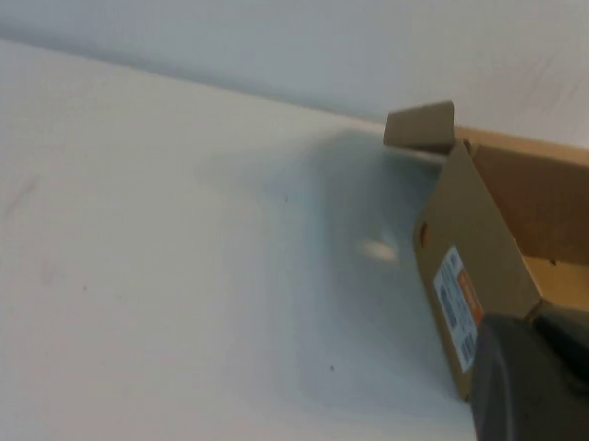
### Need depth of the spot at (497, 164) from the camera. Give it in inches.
Roughly 23.5 inches.

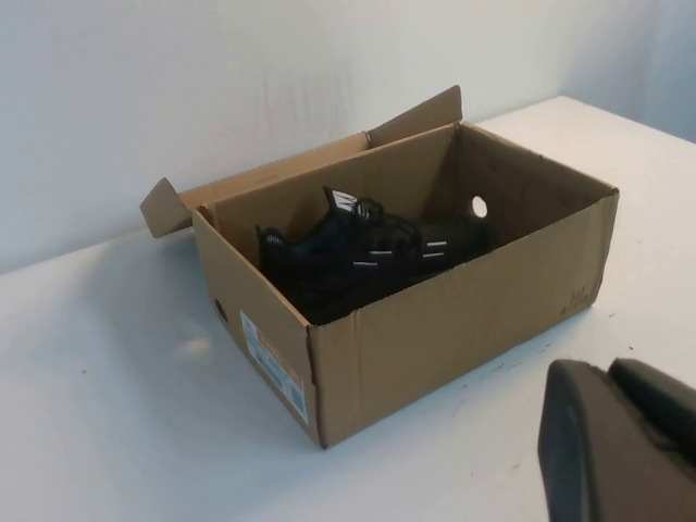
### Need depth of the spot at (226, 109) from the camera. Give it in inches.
Roughly 31.4 inches.

